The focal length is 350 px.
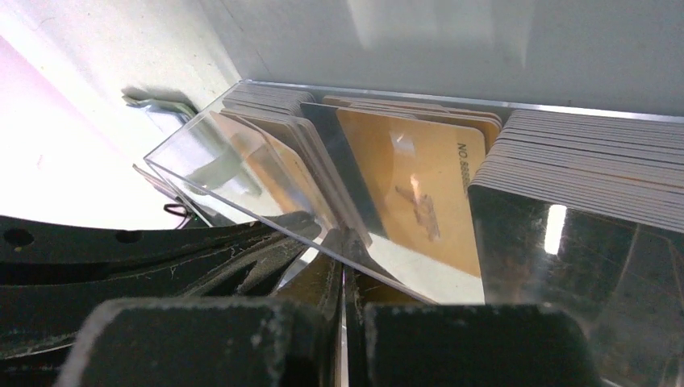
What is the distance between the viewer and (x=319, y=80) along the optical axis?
0.141 m

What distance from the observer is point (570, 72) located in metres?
0.080

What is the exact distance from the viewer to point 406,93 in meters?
0.116

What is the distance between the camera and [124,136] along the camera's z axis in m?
0.555

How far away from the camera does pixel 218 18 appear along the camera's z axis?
15.1 centimetres

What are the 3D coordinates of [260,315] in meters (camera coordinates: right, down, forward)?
(-0.008, 0.012, 0.033)

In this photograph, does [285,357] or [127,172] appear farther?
[127,172]

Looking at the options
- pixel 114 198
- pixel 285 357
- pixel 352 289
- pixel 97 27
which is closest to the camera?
pixel 285 357

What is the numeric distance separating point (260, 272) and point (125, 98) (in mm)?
294

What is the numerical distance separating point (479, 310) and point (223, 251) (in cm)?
13.1

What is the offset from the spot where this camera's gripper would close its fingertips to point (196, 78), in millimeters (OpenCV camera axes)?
(-92, -89, 65)

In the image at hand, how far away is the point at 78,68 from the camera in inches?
15.33

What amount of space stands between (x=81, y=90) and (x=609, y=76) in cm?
60.7

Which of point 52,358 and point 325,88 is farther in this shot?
point 325,88

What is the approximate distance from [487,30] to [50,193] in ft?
2.889

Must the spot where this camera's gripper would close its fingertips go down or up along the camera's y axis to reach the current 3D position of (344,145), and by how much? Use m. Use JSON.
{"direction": "up", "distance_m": 0.036}

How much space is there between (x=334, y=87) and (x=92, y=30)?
0.243 meters

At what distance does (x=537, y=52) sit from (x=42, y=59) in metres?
0.652

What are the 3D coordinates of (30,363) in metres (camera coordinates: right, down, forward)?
(-0.088, 0.047, 0.097)

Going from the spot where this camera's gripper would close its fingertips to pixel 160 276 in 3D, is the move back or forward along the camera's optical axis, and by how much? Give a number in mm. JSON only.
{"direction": "back", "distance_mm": 19}

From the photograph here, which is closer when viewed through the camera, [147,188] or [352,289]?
[352,289]

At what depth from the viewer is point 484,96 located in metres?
0.099

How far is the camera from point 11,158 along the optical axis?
0.635 meters

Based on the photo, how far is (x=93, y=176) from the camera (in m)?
0.746

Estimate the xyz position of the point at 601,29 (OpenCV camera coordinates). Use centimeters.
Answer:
(5.3, -3.4, 7.0)

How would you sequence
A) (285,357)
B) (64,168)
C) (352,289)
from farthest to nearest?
1. (64,168)
2. (352,289)
3. (285,357)

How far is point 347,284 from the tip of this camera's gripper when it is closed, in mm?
62
